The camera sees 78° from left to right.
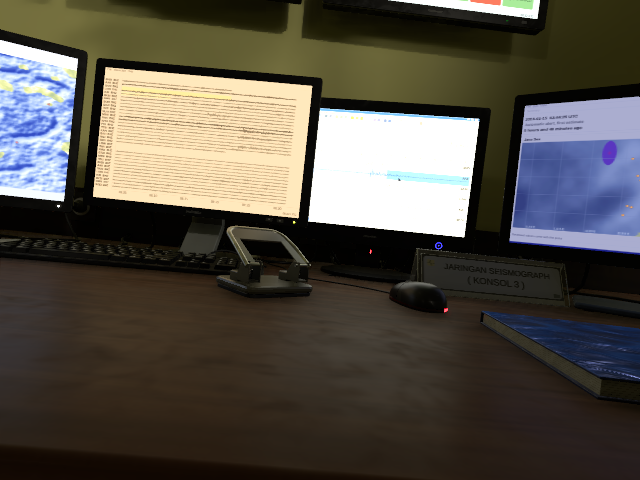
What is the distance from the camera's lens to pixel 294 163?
768 mm

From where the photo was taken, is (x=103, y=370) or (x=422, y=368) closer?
(x=103, y=370)

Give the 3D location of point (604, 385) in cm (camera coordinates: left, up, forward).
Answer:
(-19.2, -9.8, 26.6)

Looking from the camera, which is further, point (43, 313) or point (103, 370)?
point (43, 313)

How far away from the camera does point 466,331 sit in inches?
16.98

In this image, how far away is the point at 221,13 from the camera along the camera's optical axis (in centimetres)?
120.8

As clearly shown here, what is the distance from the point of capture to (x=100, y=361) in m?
0.239

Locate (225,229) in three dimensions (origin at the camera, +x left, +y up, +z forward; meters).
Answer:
(0.279, 0.031, 1.162)

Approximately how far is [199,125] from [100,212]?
0.569 meters

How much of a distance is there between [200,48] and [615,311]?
4.089ft

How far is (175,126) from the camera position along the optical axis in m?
0.777

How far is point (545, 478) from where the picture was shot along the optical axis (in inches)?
6.47

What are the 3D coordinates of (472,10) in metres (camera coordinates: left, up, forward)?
(-0.422, 0.636, 1.089)

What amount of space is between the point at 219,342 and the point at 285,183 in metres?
0.505

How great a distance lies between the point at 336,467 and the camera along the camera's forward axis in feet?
0.514

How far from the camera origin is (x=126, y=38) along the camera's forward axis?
120.0 centimetres

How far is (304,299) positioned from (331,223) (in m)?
0.398

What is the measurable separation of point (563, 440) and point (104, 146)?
85.4 cm

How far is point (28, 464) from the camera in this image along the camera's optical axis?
0.476 feet

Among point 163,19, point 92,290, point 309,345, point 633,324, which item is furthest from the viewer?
point 163,19

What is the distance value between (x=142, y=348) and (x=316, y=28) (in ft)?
3.944

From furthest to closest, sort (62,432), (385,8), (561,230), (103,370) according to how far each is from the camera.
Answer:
1. (385,8)
2. (561,230)
3. (103,370)
4. (62,432)

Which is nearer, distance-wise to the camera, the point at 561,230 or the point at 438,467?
the point at 438,467
